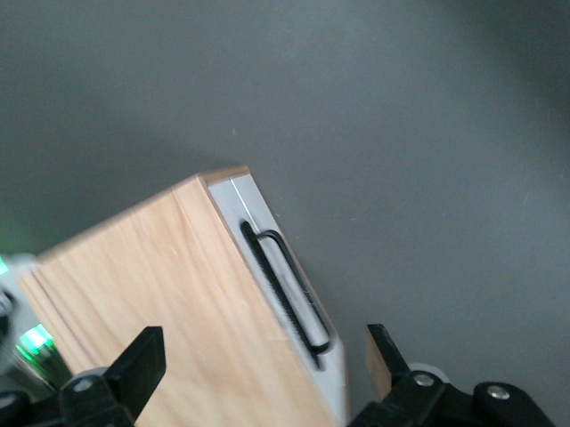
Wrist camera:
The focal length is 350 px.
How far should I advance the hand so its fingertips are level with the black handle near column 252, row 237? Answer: 23.5 cm.
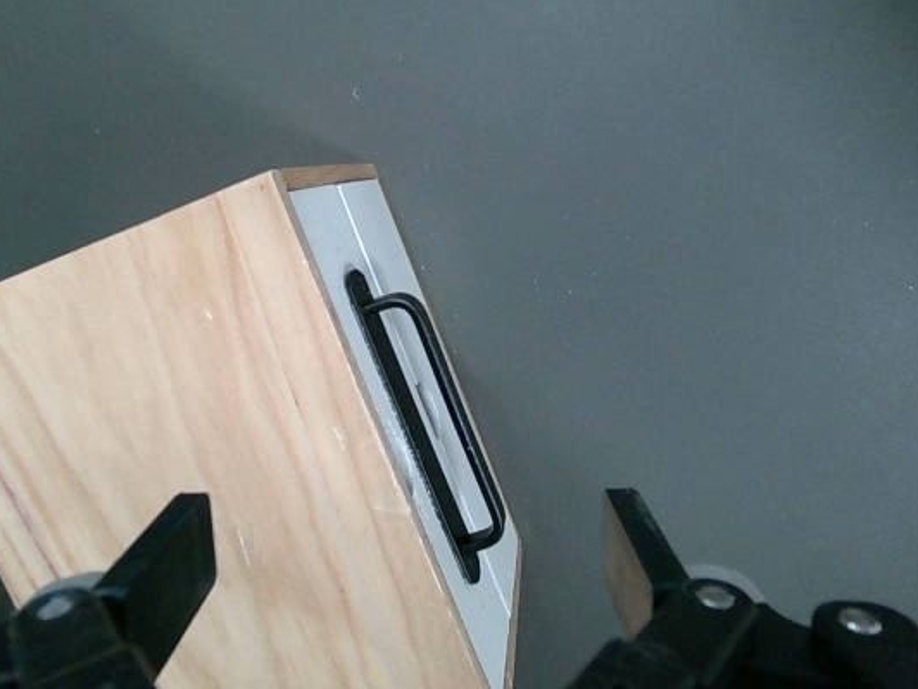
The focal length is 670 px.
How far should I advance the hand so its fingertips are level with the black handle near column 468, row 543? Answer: 23.5 cm.
